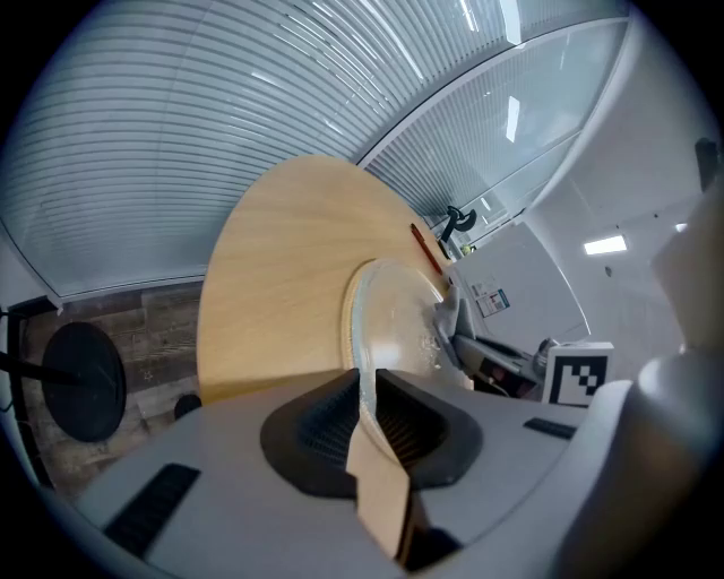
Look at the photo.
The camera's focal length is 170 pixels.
- Of the two, point 432,261 and point 446,340, which one is farther back?
- Point 432,261.
- Distance of point 398,386 from the lens? Report lengths in m.
- Around 0.081 meters.
- depth from camera for point 436,145
Report lengths in m.
- Around 0.530 meters.
